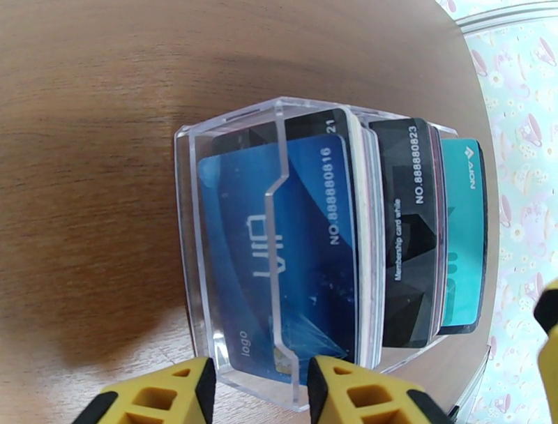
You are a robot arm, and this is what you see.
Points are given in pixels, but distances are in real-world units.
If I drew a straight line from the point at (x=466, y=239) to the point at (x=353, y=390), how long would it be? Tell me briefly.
~78 mm

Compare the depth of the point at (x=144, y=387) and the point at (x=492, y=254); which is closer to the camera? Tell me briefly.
Should be the point at (x=144, y=387).

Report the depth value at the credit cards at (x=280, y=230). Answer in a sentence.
The credit cards at (x=280, y=230) sit about 85 mm away.

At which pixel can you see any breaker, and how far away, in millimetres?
I can't spot any breaker.

